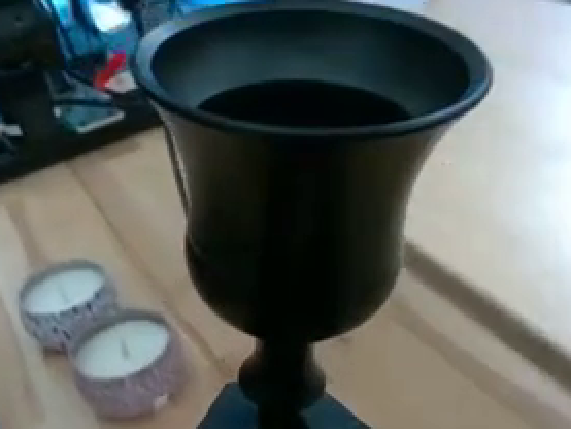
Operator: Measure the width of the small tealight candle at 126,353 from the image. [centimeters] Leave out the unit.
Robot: 5.8
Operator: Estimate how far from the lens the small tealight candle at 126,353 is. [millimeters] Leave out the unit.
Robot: 367
